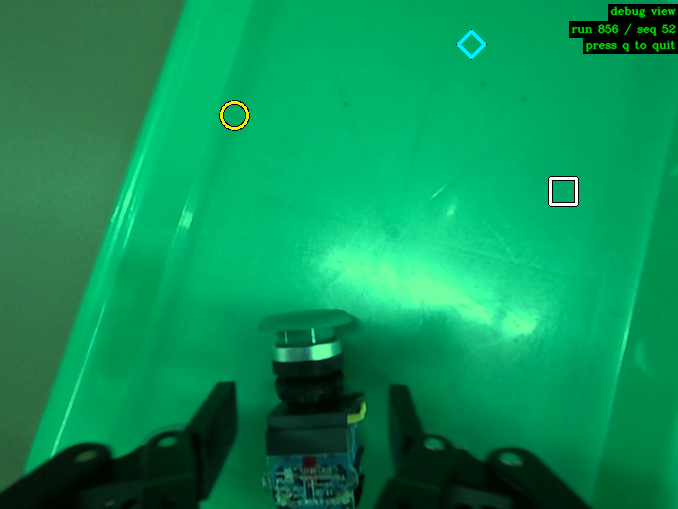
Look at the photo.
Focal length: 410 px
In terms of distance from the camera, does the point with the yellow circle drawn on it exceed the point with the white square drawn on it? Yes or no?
Yes

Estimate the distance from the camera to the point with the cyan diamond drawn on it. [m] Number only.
0.199

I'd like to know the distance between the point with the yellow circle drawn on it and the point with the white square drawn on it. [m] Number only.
0.164

